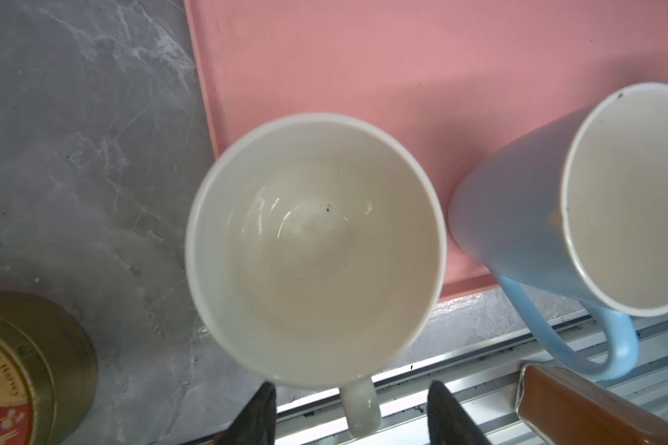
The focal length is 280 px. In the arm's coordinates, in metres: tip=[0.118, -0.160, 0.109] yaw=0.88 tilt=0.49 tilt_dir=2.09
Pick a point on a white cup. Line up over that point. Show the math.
White cup: pixel (318, 248)
Spot straight below the gripper: (349, 396)
Error right in the picture ~ -0.004 m
Error up in the picture ~ 0.046 m
Picture right, in the arm's axes = (cos(yaw), sin(yaw)) = (cos(0.88), sin(0.88)) = (0.637, 0.771)
Picture up, in the arm's axes = (-sin(yaw), cos(yaw)) = (-0.771, 0.637)
Move = error right * picture right + error up * picture up = -0.004 * (0.637, 0.771) + 0.046 * (-0.771, 0.637) = (-0.038, 0.026) m
Goal = tip + move = (0.118, -0.160) + (-0.038, 0.026) = (0.080, -0.134) m
Distance to move = sqrt((-0.038)**2 + 0.026**2) = 0.046 m
Lined up before moving (within 0.02 m)? 0.046 >= 0.02, so no
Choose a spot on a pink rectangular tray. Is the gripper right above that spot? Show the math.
Pink rectangular tray: pixel (457, 74)
Spot straight below the gripper: (349, 396)
Error right in the picture ~ 0.099 m
Error up in the picture ~ 0.163 m
Picture right, in the arm's axes = (cos(yaw), sin(yaw)) = (cos(0.88), sin(0.88)) = (0.637, 0.771)
Picture up, in the arm's axes = (-sin(yaw), cos(yaw)) = (-0.771, 0.637)
Move = error right * picture right + error up * picture up = 0.099 * (0.637, 0.771) + 0.163 * (-0.771, 0.637) = (-0.063, 0.180) m
Goal = tip + move = (0.118, -0.160) + (-0.063, 0.180) = (0.055, 0.020) m
Distance to move = sqrt((-0.063)**2 + 0.180**2) = 0.191 m
Lined up (within 0.02 m)? 0.191 >= 0.02, so no
